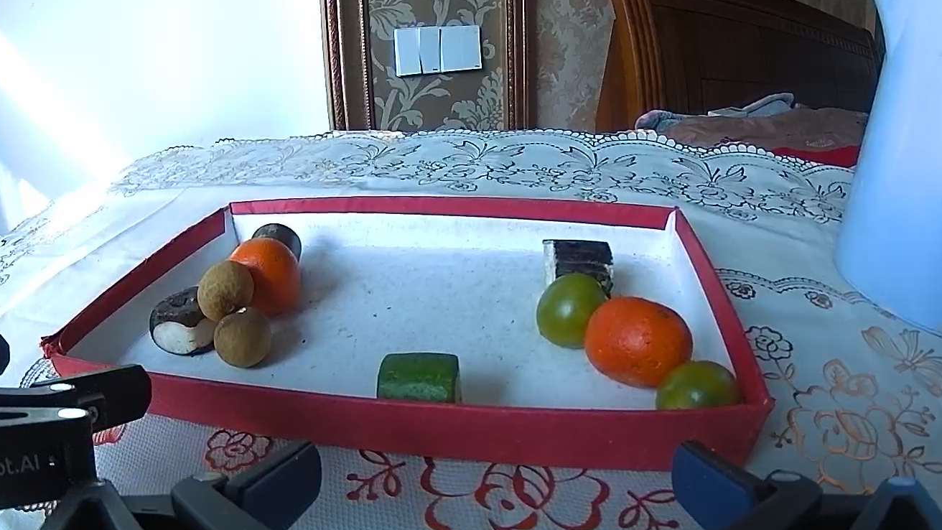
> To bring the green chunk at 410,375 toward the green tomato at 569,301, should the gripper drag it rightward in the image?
Yes.
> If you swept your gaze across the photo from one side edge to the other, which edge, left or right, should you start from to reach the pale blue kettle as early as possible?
Right.
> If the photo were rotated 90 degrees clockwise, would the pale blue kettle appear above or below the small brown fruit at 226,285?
Below.
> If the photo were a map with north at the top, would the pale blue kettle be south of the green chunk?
No.
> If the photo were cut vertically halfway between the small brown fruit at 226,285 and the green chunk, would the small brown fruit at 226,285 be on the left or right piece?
Left.
